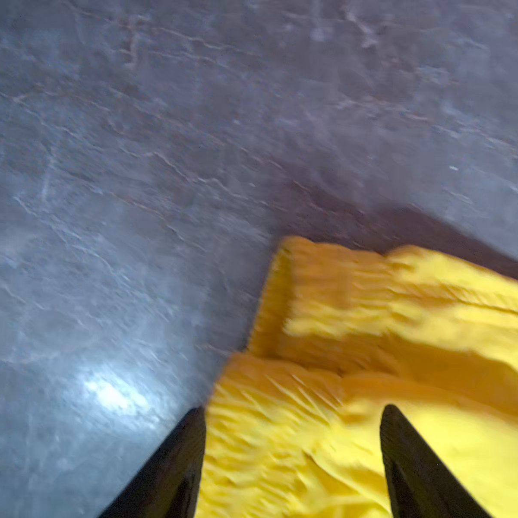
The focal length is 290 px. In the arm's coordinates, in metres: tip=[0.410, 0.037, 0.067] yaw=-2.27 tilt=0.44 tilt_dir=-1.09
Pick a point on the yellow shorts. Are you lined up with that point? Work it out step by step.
Yellow shorts: at (464, 358)
Going straight down, the gripper lands at: (270, 354)
Gap right in the picture ≈ 0.105 m
Gap up in the picture ≈ -0.006 m
Picture right, in the arm's axes = (cos(yaw), sin(yaw)) = (cos(-2.27), sin(-2.27)) = (-0.644, -0.765)
Picture up, in the arm's axes = (-sin(yaw), cos(yaw)) = (0.765, -0.644)
Move = gap right · picture right + gap up · picture up = 0.105 · (-0.644, -0.765) + (-0.006) · (0.765, -0.644) = (-0.072, -0.076) m
New position = tip + move = (0.410, 0.037) + (-0.072, -0.076) = (0.338, -0.039) m
Distance to move = √((-0.072)² + (-0.076)²) = 0.105 m
Lined up (within 0.02 m)? 0.105 ≥ 0.02, so no
